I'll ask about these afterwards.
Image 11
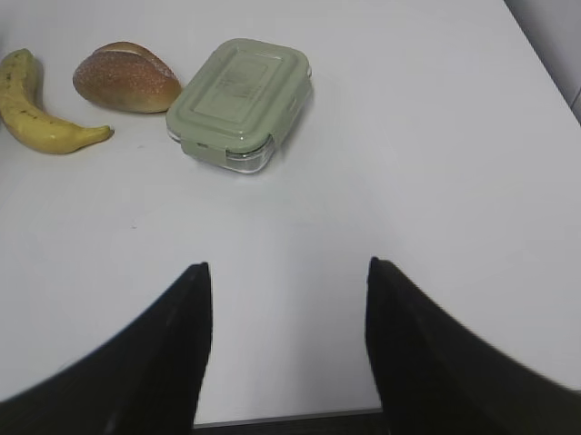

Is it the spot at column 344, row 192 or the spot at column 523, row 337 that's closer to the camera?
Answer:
spot at column 523, row 337
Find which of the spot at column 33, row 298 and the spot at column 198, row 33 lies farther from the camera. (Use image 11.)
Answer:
spot at column 198, row 33
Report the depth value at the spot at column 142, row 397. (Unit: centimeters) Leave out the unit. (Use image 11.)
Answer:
7.0
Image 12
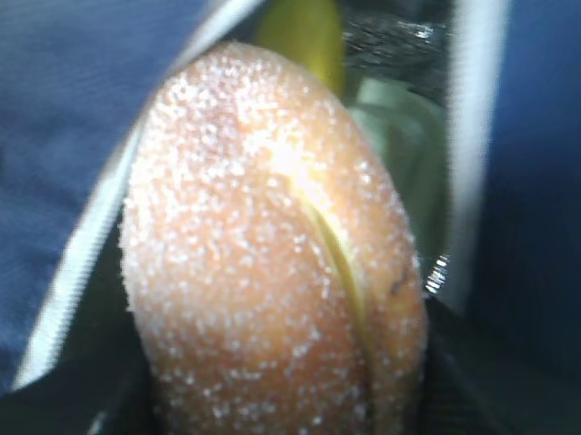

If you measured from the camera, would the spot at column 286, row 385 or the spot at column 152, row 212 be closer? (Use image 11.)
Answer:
spot at column 286, row 385
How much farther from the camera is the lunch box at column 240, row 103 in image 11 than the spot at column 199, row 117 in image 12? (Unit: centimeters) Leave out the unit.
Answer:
33.1
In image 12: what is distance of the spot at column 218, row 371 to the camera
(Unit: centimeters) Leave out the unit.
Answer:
6.8
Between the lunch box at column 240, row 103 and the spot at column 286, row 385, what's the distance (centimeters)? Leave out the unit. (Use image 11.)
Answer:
24.2
